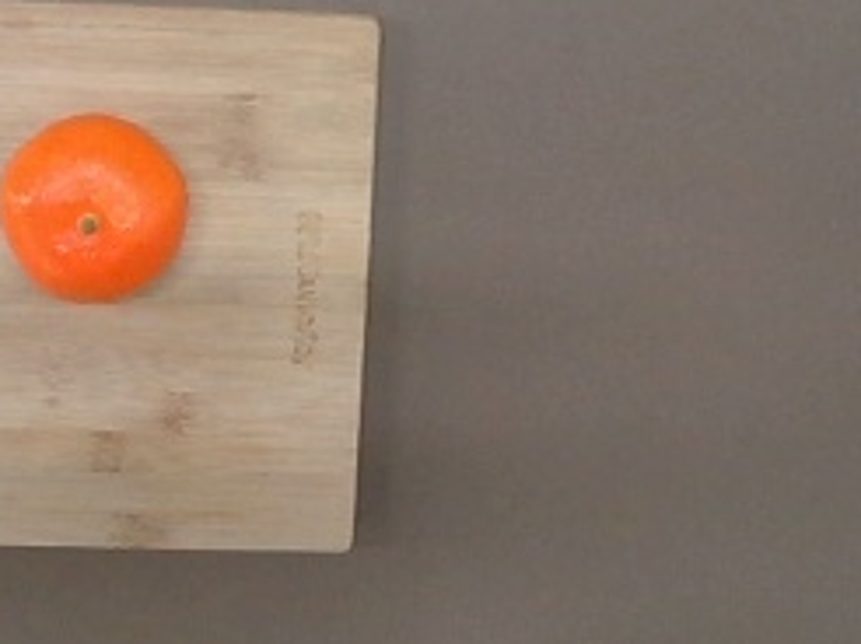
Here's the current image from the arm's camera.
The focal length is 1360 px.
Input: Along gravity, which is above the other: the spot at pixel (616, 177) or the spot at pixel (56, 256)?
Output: The spot at pixel (56, 256) is higher.
